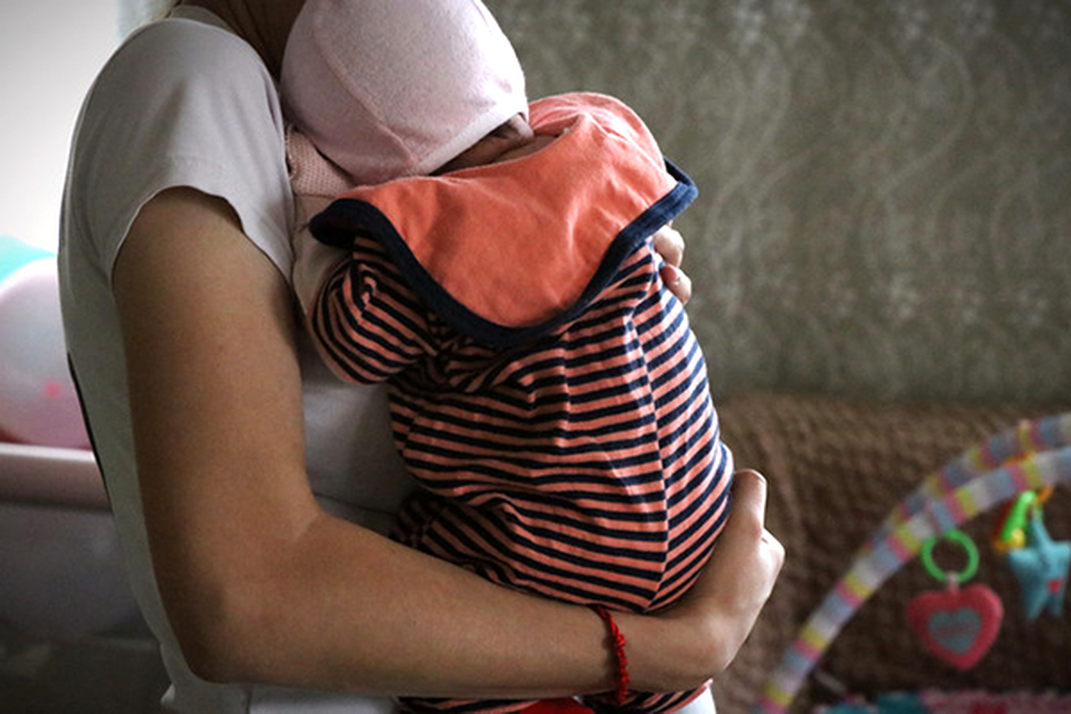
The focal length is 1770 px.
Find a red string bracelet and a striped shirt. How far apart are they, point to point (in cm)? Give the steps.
Red string bracelet: at (618, 654), depth ~ 114.3 cm
Striped shirt: at (538, 363), depth ~ 112.6 cm
Offset across the image ~ 19.5 cm
Depth offset = 114.3 - 112.6 = 1.7 cm
Straight-line distance = sqrt(offset across the image**2 + depth offset**2) = sqrt(19.5**2 + 1.7**2) = 19.6 cm
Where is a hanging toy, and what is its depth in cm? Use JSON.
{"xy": [955, 609], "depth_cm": 144.7}
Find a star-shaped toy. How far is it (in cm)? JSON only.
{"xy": [1041, 570], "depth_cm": 143.6}
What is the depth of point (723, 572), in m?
1.226
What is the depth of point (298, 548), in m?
1.062
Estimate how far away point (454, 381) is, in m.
1.133
